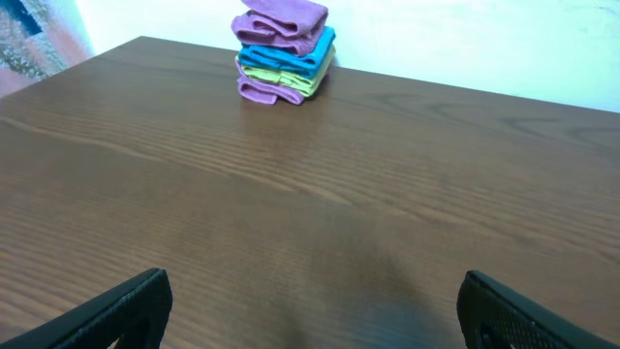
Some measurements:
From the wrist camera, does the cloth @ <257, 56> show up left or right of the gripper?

The answer is left.

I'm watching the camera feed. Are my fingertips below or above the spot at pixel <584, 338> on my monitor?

The fingertips appear above the spot at pixel <584, 338> in the photo.

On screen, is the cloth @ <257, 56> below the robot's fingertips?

No.

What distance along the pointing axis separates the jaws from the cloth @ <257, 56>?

Estimated 404 mm.

